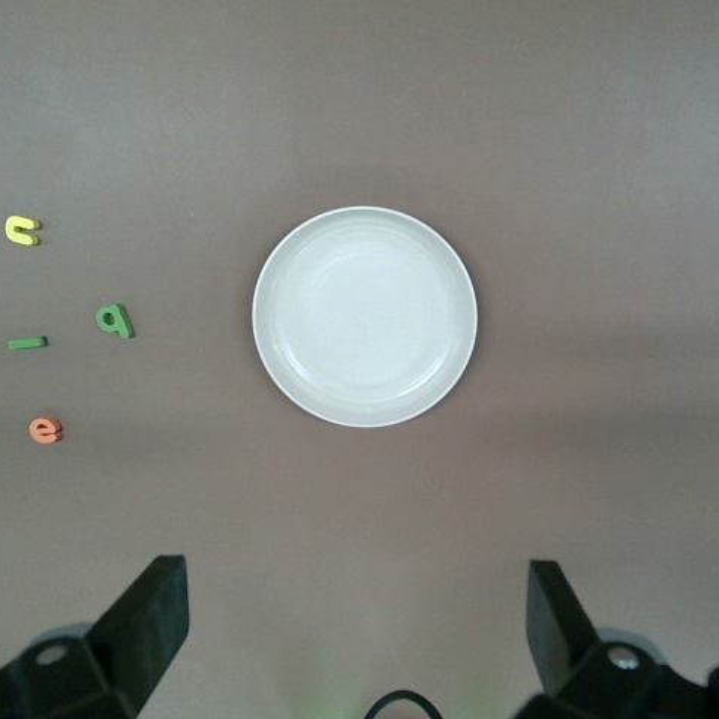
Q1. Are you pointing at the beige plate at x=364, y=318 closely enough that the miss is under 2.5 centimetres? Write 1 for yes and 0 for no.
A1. 0

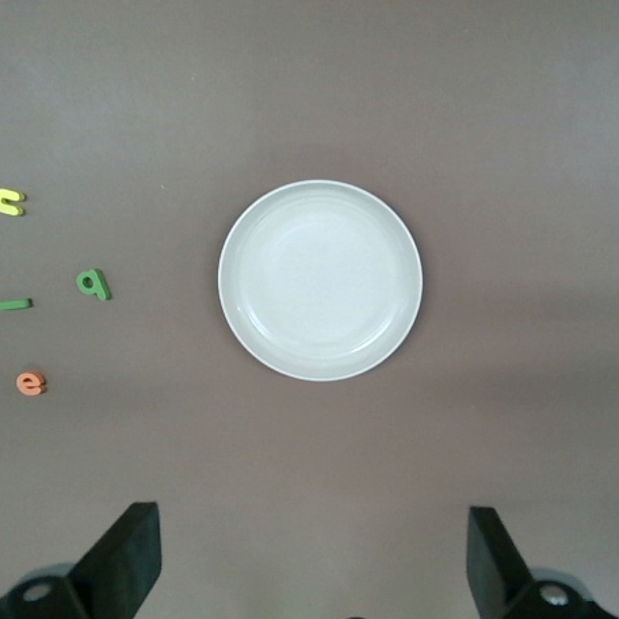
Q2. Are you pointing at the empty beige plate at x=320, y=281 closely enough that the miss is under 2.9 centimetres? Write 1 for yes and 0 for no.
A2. 0

